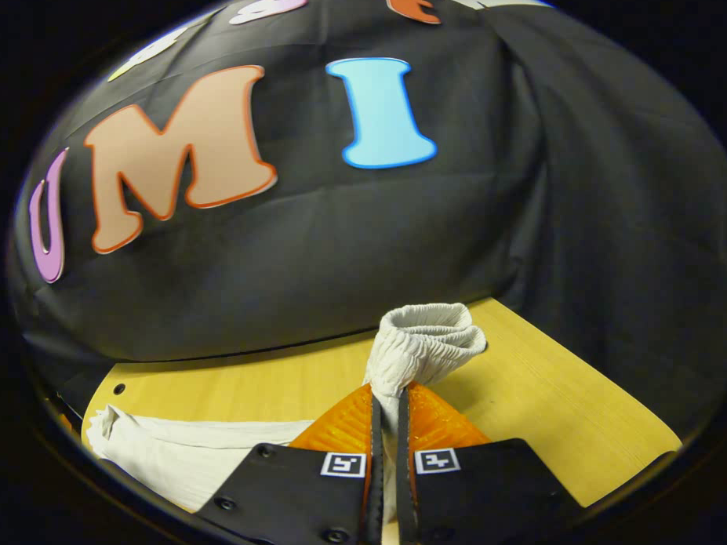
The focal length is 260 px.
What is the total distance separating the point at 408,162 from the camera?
0.319 meters

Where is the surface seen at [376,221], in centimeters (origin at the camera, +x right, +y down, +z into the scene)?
(1.7, -7.8, 33.3)

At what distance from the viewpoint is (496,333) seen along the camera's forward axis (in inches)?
13.18

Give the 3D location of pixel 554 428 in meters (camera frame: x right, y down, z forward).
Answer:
(0.189, 0.181, 0.150)

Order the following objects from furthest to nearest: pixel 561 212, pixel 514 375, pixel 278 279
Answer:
1. pixel 561 212
2. pixel 278 279
3. pixel 514 375

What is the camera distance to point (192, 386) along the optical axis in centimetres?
28.7

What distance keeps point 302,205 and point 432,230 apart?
0.194 metres

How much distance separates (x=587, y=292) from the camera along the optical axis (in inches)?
16.01

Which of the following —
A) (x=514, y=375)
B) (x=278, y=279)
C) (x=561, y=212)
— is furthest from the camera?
(x=561, y=212)

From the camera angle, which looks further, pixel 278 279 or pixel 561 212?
pixel 561 212

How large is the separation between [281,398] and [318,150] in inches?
14.17

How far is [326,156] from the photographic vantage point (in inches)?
11.35

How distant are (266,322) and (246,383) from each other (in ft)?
0.357

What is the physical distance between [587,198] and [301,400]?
72.3 cm

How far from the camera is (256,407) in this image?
25.5 cm

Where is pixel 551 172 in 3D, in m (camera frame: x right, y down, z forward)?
(0.443, -0.281, 0.433)

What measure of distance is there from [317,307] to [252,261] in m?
0.117

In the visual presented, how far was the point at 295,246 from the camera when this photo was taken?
0.317m

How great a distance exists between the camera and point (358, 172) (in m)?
0.306

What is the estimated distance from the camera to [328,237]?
1.061ft

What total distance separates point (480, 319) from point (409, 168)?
29.2 cm

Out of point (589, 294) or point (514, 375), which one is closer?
point (514, 375)
